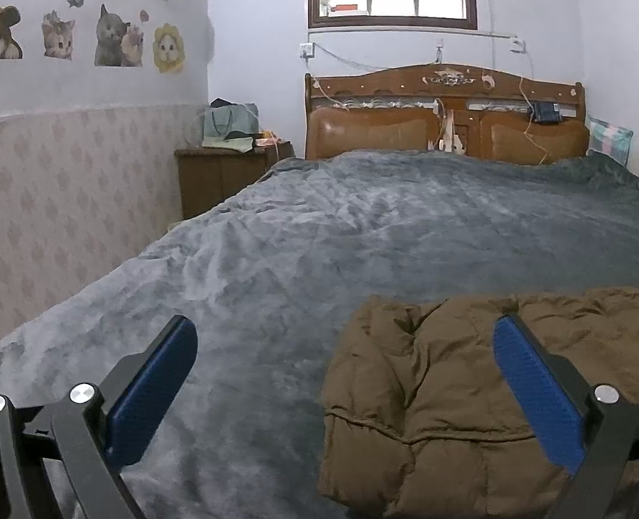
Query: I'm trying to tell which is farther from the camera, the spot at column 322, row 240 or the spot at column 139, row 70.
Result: The spot at column 139, row 70.
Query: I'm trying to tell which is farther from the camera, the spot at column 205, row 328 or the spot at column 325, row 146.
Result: The spot at column 325, row 146.
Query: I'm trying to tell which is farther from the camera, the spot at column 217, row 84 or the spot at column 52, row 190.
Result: The spot at column 217, row 84.
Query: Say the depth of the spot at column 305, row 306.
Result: Approximately 56.4 cm.
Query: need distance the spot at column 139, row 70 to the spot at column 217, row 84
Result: Approximately 77.9 cm.
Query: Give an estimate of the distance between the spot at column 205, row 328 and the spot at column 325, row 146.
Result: Approximately 179.9 cm.
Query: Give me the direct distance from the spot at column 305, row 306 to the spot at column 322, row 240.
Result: Approximately 29.6 cm.
